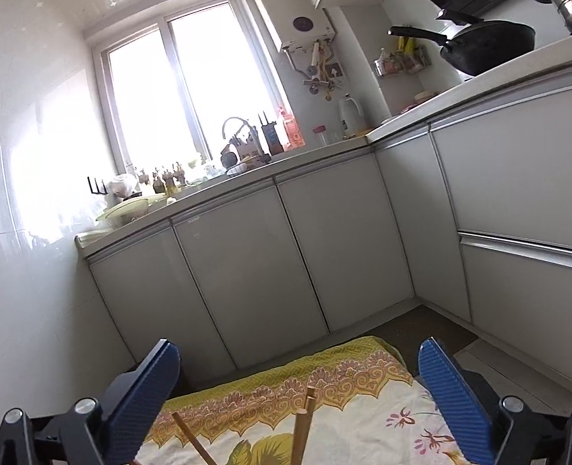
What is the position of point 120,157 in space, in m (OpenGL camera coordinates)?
(-1.036, 0.490, -1.633)

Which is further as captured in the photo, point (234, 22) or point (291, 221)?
point (234, 22)

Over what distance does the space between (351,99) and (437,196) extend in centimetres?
93.3

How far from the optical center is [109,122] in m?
1.60

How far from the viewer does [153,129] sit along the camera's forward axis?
1.67 meters

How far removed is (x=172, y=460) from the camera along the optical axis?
39.4cm

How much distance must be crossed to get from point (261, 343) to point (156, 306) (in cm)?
43.8

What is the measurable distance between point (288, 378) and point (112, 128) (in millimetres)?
1821

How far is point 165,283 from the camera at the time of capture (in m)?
1.06

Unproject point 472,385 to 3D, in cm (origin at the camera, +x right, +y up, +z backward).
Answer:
(5.6, -4.5, -6.9)

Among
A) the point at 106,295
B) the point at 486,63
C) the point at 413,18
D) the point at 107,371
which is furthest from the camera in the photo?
the point at 413,18

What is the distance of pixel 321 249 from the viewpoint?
112.7cm

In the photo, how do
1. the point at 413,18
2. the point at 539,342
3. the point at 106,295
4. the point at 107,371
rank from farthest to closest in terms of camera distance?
the point at 413,18 → the point at 106,295 → the point at 107,371 → the point at 539,342

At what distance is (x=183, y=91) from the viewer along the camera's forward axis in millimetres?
1659

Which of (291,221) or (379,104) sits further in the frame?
(379,104)

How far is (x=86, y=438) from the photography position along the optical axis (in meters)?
0.05

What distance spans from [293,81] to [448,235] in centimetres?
126.2

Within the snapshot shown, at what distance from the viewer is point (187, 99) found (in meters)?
1.67

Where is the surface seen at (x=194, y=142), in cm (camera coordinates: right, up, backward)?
(-54.8, 54.3, -168.9)

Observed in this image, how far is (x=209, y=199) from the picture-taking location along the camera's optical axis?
105.9cm

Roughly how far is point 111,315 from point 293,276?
764 millimetres

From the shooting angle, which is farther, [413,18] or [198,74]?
[198,74]

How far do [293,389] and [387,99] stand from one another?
136.6 cm
